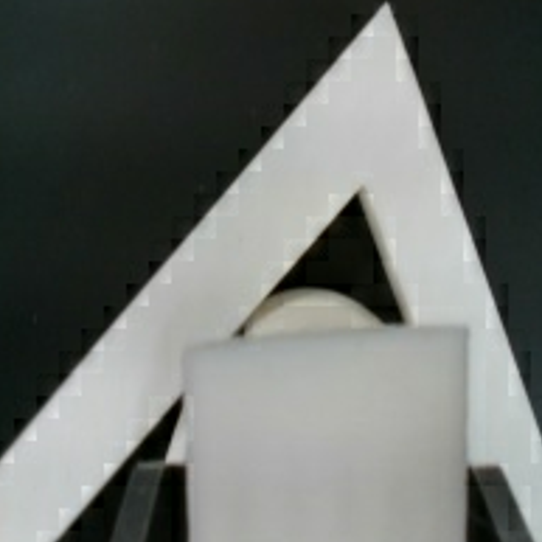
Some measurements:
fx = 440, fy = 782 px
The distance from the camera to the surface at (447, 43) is 6 in.
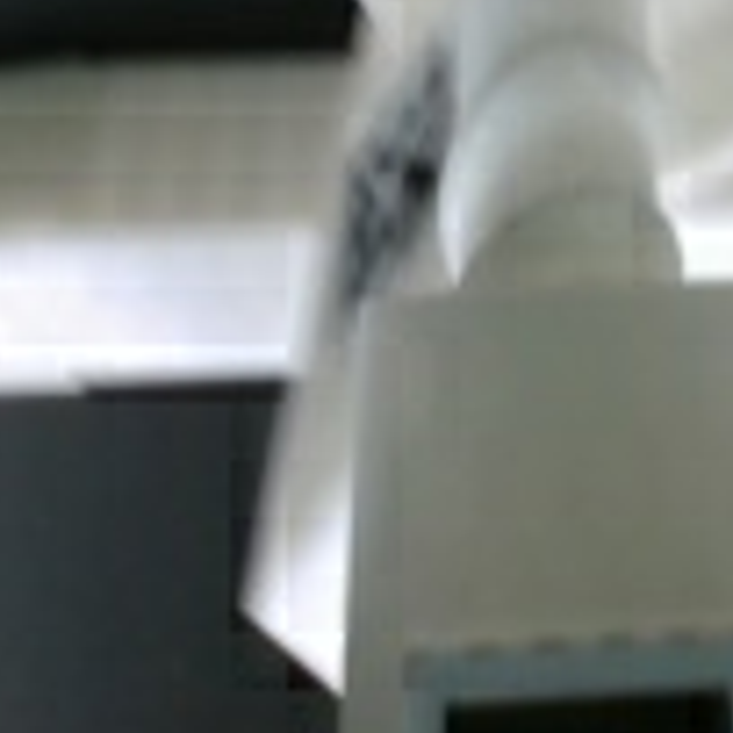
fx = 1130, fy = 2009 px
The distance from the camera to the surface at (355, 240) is 7 in.
